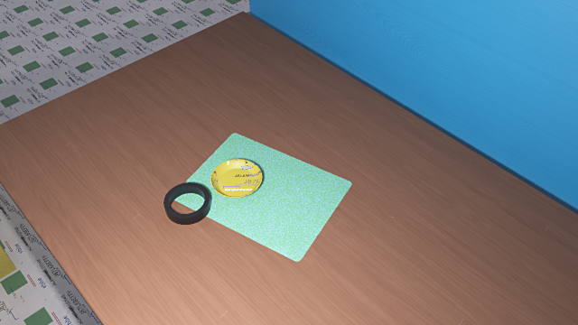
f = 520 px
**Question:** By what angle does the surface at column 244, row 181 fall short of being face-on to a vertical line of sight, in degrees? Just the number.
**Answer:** 0

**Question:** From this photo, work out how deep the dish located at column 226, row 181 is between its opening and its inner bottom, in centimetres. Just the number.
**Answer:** 1.5

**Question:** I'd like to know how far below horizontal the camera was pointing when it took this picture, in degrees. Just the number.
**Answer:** 47

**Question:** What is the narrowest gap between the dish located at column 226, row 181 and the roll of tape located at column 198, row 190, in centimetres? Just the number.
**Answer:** 1.5

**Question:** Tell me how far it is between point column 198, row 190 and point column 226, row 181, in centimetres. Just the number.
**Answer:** 6.8

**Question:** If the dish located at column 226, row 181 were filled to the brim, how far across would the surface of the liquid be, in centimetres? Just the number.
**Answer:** 11.1

